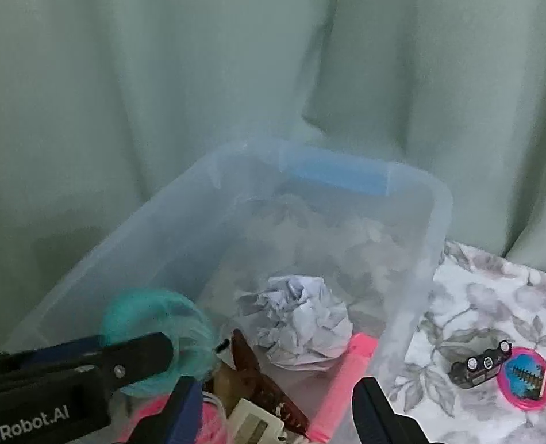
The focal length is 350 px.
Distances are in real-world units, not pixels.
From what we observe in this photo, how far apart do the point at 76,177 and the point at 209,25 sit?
0.190 meters

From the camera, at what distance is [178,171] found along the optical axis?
0.435 m

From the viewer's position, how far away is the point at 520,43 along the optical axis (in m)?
0.240

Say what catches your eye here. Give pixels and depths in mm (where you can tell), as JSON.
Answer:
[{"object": "teal mesh puff", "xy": [192, 332]}, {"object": "brown hair comb", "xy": [261, 391], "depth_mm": 252}, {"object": "pale green curtain", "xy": [210, 29], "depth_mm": 306}, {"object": "grey floral tablecloth", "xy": [526, 437], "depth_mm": 214}, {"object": "blue handle", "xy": [336, 170], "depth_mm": 293}, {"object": "pink stick-shaped marker", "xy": [345, 386]}]

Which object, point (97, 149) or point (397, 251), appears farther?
point (397, 251)

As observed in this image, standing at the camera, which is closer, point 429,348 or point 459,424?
point 459,424

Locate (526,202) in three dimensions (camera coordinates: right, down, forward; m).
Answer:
(0.286, -0.037, 0.327)

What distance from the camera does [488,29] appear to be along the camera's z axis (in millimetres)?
235

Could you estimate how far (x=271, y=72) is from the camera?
36.1cm

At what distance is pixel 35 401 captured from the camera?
6.8cm

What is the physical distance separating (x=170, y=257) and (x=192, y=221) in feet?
0.123

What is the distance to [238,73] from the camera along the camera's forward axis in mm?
344

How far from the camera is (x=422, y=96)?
1.002ft

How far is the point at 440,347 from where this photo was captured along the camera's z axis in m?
0.308

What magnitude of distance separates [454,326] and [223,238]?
25.7cm

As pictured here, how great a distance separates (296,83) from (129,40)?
0.192 meters

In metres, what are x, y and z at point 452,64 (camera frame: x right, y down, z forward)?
(0.158, -0.151, 0.269)

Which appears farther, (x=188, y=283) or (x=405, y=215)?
(x=188, y=283)
